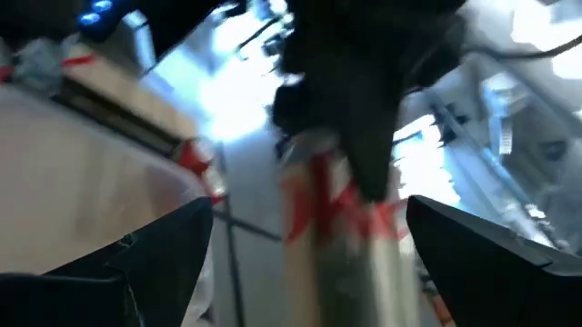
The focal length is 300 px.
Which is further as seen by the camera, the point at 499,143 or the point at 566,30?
the point at 499,143

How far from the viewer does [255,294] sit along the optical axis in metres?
1.95

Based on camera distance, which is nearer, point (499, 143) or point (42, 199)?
point (42, 199)

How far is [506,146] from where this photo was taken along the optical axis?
12.856 feet

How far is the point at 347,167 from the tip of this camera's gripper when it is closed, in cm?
3.4

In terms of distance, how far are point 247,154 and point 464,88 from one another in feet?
10.69

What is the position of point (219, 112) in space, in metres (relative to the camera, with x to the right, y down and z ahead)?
(-0.674, -0.486, 2.833)

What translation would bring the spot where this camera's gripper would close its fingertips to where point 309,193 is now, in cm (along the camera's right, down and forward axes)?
(-0.1, -0.4, 3.4)

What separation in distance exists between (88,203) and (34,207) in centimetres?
6.8

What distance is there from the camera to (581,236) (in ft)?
11.47

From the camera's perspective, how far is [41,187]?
387 mm

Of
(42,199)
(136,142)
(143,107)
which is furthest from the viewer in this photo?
(143,107)

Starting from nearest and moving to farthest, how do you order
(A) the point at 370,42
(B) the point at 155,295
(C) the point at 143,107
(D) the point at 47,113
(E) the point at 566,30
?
1. (B) the point at 155,295
2. (A) the point at 370,42
3. (D) the point at 47,113
4. (C) the point at 143,107
5. (E) the point at 566,30

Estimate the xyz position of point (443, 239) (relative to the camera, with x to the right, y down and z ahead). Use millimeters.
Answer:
(45, 23, 87)

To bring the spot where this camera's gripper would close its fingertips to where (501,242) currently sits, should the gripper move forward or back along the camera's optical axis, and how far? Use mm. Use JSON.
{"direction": "back", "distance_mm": 41}

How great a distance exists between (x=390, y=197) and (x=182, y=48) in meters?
3.15

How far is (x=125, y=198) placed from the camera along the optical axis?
1.607ft

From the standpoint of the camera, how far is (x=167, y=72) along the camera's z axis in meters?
2.41

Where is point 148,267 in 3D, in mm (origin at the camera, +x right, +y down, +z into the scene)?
(-32, 24, 66)

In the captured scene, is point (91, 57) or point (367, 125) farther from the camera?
point (91, 57)

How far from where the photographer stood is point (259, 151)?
124.41 inches

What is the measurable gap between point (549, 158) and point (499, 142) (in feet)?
1.83

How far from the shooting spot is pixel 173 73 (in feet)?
8.13

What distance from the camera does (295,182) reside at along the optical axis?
0.15 metres

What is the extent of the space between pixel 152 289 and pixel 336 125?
0.306ft

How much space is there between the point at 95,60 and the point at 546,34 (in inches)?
147.80

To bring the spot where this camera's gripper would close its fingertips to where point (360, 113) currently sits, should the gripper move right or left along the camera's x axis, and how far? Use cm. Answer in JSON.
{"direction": "right", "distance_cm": 2.1}
